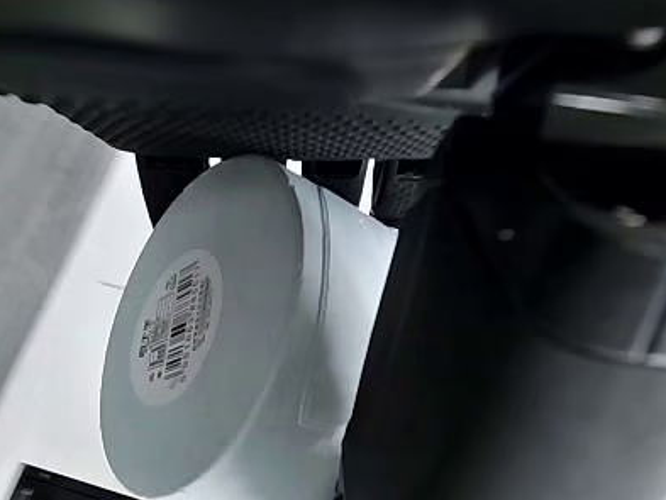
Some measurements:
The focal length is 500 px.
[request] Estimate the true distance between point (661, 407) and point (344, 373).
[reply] Roughly 4.3 centimeters.
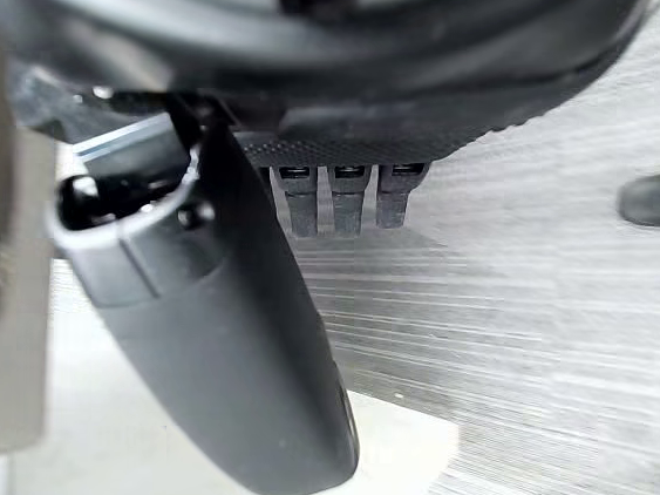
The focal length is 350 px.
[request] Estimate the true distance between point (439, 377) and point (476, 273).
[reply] Roughly 20.0 centimeters.
